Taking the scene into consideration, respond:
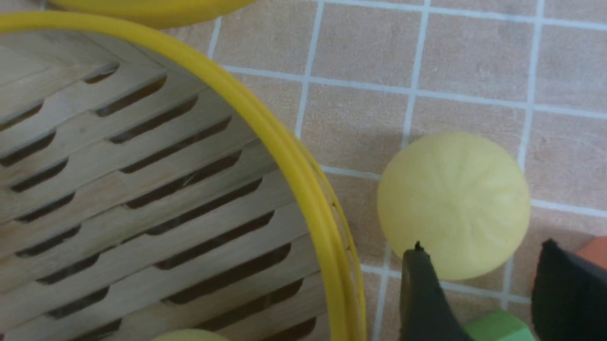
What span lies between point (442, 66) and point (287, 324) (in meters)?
0.13

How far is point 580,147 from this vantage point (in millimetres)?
180

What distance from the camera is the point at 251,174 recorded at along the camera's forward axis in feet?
0.53

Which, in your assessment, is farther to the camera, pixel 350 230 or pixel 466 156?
pixel 350 230

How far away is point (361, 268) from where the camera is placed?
0.19m

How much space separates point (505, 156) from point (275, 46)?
11.5 centimetres

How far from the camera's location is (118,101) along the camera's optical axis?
0.18 metres

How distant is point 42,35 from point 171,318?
114mm

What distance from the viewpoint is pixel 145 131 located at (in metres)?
0.17

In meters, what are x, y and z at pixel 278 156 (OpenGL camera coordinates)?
(-0.010, 0.006, -0.124)

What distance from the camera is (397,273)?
0.605 feet

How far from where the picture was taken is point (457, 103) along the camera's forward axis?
191 mm

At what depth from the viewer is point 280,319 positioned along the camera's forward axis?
153 mm

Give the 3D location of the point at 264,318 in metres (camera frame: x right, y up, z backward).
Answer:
(-0.017, -0.050, -0.154)

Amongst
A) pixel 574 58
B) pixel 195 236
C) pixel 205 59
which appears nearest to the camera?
pixel 205 59

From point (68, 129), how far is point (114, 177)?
0.03 meters

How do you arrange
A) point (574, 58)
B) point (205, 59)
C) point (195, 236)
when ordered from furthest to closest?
1. point (574, 58)
2. point (195, 236)
3. point (205, 59)

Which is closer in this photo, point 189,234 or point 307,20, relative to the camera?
point 189,234

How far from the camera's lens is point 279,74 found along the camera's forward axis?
0.20 m

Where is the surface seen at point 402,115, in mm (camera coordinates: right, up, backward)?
(41, 28, -194)

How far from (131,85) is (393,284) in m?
0.14

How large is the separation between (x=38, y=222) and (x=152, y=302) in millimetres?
60
